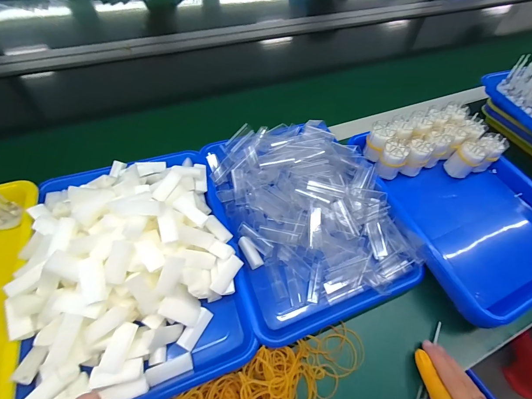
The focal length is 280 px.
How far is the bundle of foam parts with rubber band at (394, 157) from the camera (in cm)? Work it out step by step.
Edge pixels: (400, 142), (383, 178)
Actual span ≈ 6.5 cm
Span in the image = √((400 - 383)² + (178 - 142)²) = 40 px
Distance from the camera = focal length × actual span / span in the image = 280 × 6.5 / 40 = 45.5 cm
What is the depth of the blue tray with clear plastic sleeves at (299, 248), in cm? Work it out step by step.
Edge pixels: (246, 125), (331, 322)
Actual span ≈ 32.4 cm
Span in the image = √((331 - 246)² + (322 - 125)²) = 215 px
Distance from the camera = focal length × actual span / span in the image = 280 × 32.4 / 215 = 42.2 cm
